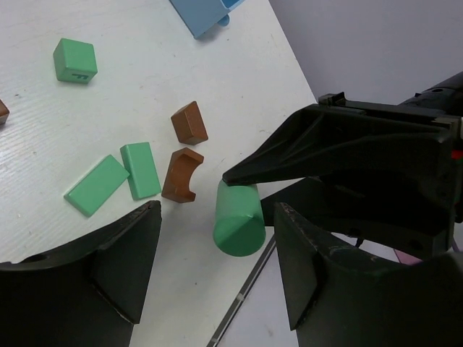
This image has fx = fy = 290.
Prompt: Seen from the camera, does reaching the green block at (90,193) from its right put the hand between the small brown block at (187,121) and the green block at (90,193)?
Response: yes

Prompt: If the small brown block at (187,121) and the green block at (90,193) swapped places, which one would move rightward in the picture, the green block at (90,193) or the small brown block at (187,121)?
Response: the green block

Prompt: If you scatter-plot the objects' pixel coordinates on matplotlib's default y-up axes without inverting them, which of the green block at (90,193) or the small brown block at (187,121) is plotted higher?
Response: the green block

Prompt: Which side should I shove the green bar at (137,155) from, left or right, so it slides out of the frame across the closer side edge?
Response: right

